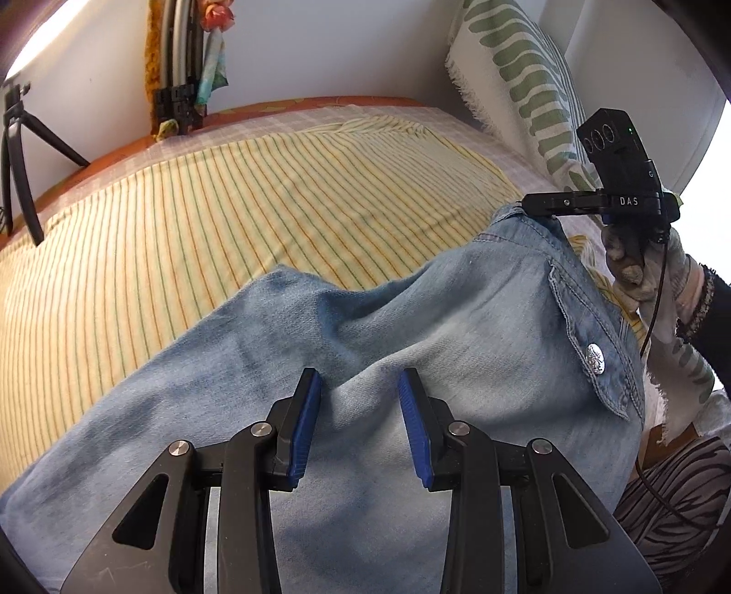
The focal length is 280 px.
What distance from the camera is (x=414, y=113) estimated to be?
48.3 cm

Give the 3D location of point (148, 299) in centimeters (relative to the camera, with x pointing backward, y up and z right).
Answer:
(-15.6, 0.0, -15.0)

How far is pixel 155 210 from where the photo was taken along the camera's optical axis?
0.204 m

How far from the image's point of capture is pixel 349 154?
304 mm

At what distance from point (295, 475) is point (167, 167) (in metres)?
0.345

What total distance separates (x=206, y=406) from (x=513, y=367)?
0.146 meters

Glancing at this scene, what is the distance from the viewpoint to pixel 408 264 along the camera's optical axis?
0.215 metres

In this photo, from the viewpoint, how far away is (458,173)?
330mm

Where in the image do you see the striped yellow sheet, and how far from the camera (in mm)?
[206, 228], 201 mm

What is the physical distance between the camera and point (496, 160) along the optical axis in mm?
413

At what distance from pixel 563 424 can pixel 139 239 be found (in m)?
0.338

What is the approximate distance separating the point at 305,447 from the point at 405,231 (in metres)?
0.198

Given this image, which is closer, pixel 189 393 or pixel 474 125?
pixel 189 393

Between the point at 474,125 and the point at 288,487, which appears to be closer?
the point at 288,487

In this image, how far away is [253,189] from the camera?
0.238 metres

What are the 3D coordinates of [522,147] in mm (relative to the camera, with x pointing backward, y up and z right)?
(-457, 315, 335)

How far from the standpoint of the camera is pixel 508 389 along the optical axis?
4.62 inches

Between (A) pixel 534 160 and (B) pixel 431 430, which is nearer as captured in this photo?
(B) pixel 431 430

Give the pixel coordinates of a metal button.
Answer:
(596, 356)
